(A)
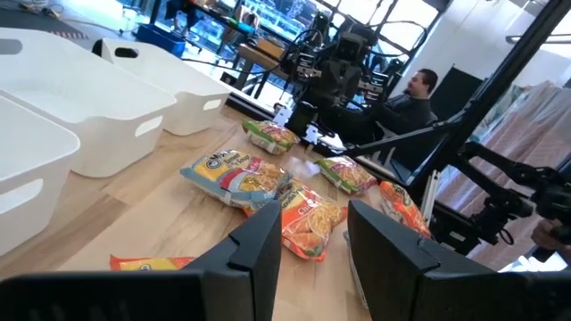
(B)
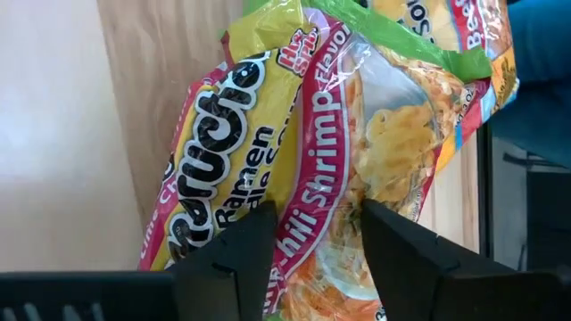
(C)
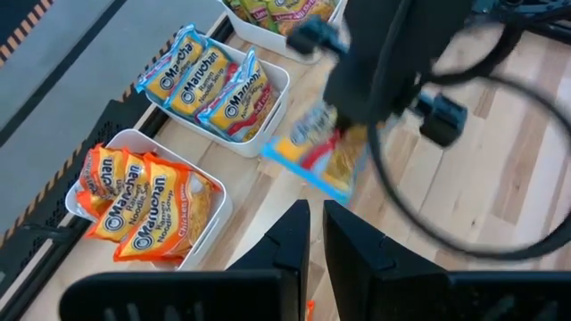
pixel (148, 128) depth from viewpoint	0.49 metres.
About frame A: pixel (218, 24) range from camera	3.24 metres.
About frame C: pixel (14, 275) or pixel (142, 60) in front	Pixel (14, 275).
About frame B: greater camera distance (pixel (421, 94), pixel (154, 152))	Pixel (421, 94).
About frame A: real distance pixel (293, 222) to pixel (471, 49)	4.36 metres.
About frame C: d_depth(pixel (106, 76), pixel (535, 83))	1.08 metres.
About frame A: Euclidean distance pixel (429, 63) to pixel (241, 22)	2.55 metres.
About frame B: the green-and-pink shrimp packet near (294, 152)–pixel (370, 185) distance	0.03 metres.
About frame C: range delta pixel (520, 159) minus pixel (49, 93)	-1.10 metres.
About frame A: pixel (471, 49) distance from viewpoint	3.70 metres.
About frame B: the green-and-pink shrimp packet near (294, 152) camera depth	0.11 metres.
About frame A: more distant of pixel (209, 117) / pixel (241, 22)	Pixel (241, 22).
